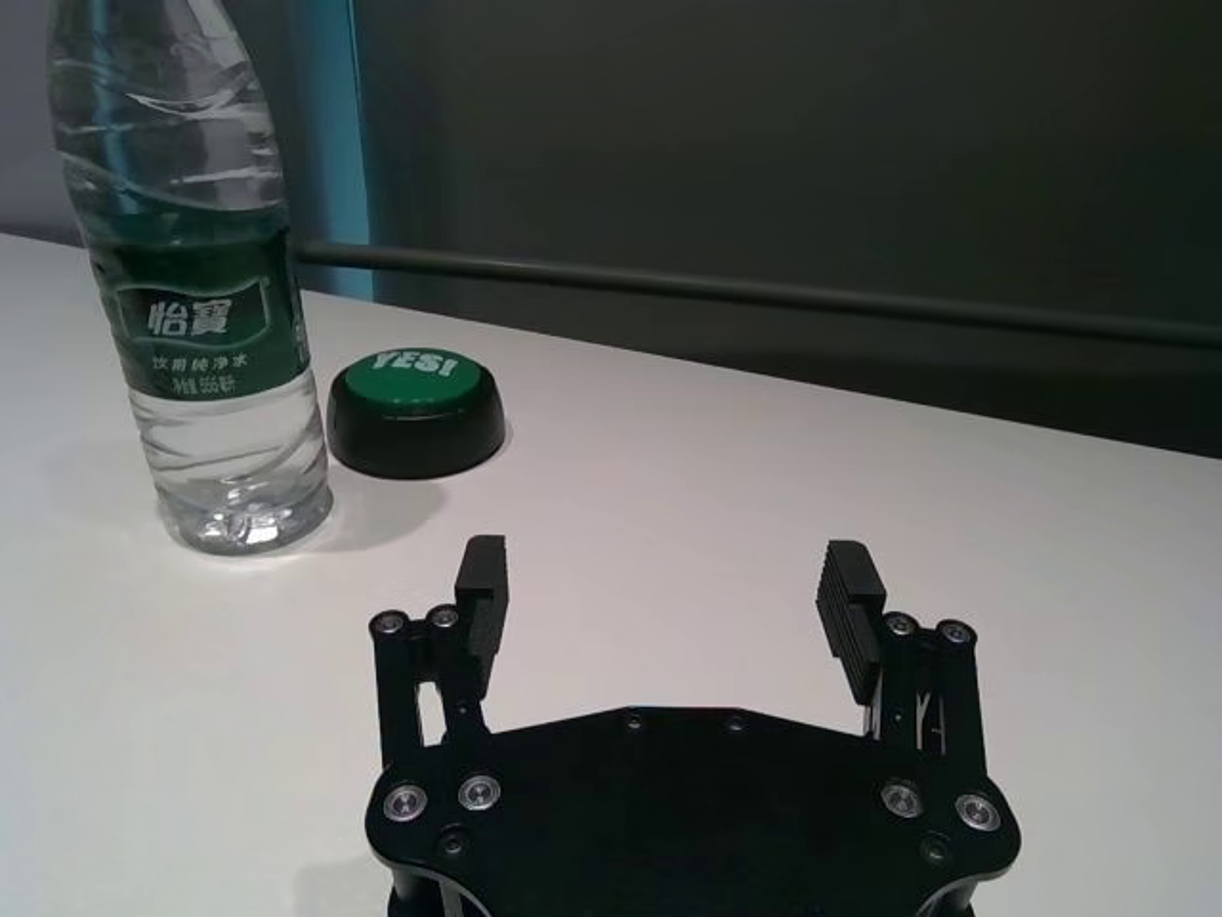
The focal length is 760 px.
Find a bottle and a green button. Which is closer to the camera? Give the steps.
Bottle: at (159, 109), depth ~ 21.0 cm
Green button: at (413, 381), depth ~ 34.4 cm
Depths: 21.0 < 34.4
Answer: bottle
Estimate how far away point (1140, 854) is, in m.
0.206
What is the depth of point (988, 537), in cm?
32.9
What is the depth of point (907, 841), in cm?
9.4
